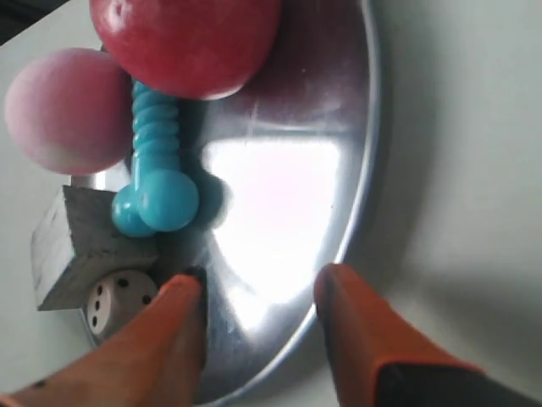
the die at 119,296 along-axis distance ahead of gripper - 9 cm
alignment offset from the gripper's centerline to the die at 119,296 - 8 cm to the left; 6 cm down
